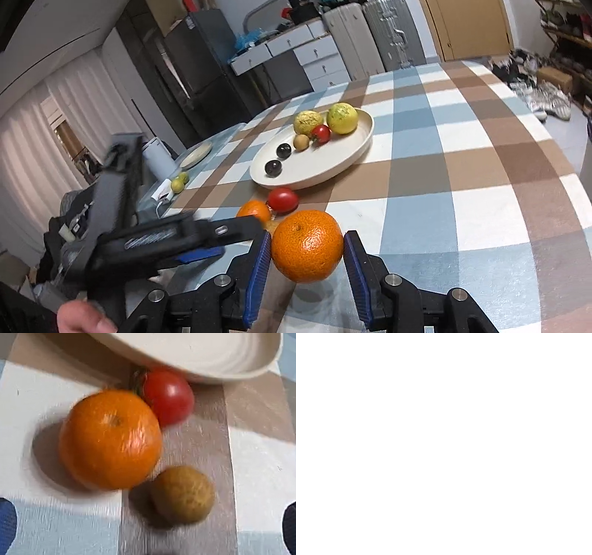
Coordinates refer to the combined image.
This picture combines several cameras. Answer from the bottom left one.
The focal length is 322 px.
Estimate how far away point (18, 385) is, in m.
0.169
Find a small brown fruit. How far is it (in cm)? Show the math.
Pixel: (183, 495)
Opposite edges: (149, 498), (215, 492)
Span in pixels = sqrt((215 - 149)^2 + (498 - 492)^2) = 66 px
Real span: about 3.4 cm
Depth = focal length * real span / span in pixels = 322 * 3.4 / 66 = 16.6 cm
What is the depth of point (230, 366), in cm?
24.6
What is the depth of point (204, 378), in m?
0.196
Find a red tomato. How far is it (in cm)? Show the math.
Pixel: (167, 395)
Opposite edges: (148, 369), (185, 419)
Span in pixels = sqrt((185 - 148)^2 + (419 - 369)^2) = 62 px
Real span: about 3.6 cm
Depth = focal length * real span / span in pixels = 322 * 3.6 / 62 = 18.7 cm
